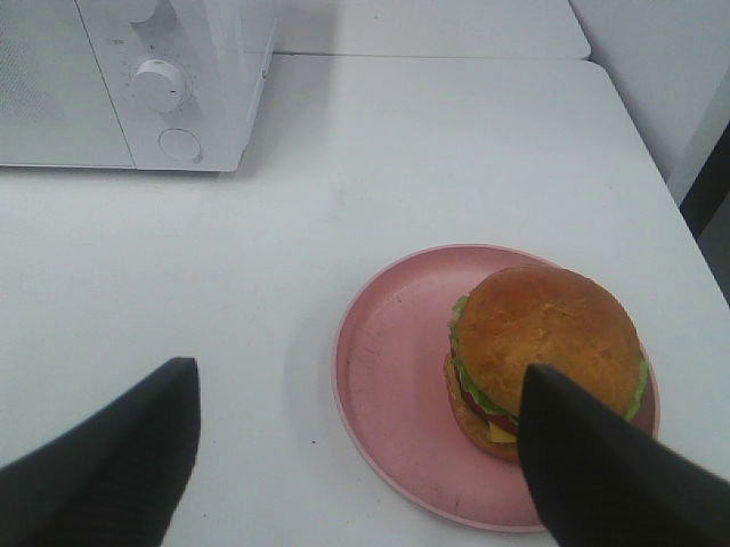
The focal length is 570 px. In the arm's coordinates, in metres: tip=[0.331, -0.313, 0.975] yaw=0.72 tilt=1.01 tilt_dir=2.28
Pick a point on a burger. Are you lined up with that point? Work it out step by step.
Burger: pixel (548, 325)
Going straight down, the gripper lands: below the image
Error right in the image ≈ 0.098 m
Error up in the image ≈ 0.095 m
Image right, in the arm's axes = (cos(yaw), sin(yaw)) = (cos(0.72), sin(0.72)) = (0.752, 0.659)
Image up, in the arm's axes = (-sin(yaw), cos(yaw)) = (-0.659, 0.752)
Move = error right · image right + error up · image up = 0.098 · (0.752, 0.659) + 0.095 · (-0.659, 0.752) = (0.011, 0.136) m
Target = tip + move = (0.331, -0.313) + (0.011, 0.136) = (0.342, -0.177) m
Distance to move = √(0.011² + 0.136²) = 0.136 m
Lined up (within 0.02 m)? 0.136 ≥ 0.02, so no
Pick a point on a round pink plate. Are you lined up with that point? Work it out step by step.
Round pink plate: pixel (389, 353)
Going straight down, the gripper lands: below the image
Error right in the image ≈ 0.028 m
Error up in the image ≈ 0.136 m
Image right, in the arm's axes = (cos(yaw), sin(yaw)) = (cos(0.72), sin(0.72)) = (0.752, 0.659)
Image up, in the arm's axes = (-sin(yaw), cos(yaw)) = (-0.659, 0.752)
Move = error right · image right + error up · image up = 0.028 · (0.752, 0.659) + 0.136 · (-0.659, 0.752) = (-0.069, 0.121) m
Target = tip + move = (0.331, -0.313) + (-0.069, 0.121) = (0.262, -0.192) m
Distance to move = √((-0.069)² + 0.121²) = 0.139 m
Lined up (within 0.02 m)? 0.139 ≥ 0.02, so no
